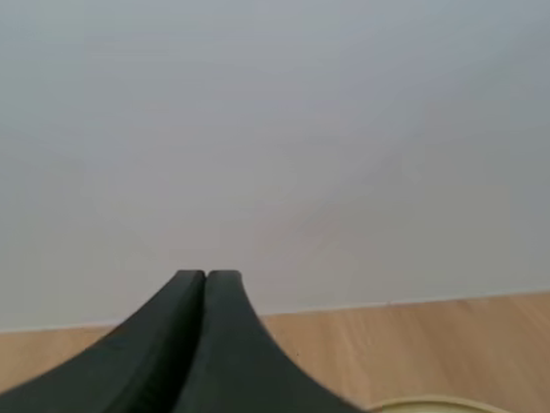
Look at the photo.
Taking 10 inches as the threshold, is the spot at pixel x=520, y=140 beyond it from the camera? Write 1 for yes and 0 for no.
1
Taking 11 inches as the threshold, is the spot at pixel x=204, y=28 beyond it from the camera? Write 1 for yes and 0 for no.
1
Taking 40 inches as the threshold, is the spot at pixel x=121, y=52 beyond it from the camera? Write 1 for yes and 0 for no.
0
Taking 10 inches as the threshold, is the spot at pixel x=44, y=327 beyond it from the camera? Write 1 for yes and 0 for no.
1
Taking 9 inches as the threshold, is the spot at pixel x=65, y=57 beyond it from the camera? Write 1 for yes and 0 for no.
1
